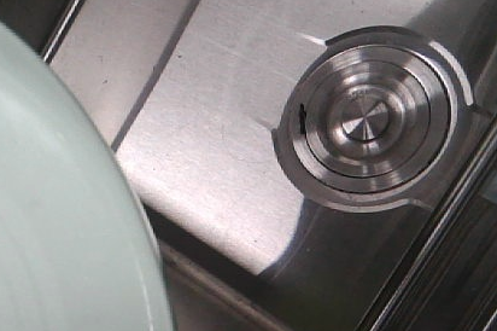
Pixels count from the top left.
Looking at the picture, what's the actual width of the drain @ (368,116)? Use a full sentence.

To grasp the drain @ (368,116), the gripper must open about 11.6 centimetres.

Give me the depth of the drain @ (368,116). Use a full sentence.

Looking through the camera, the drain @ (368,116) is about 45.0 centimetres away.

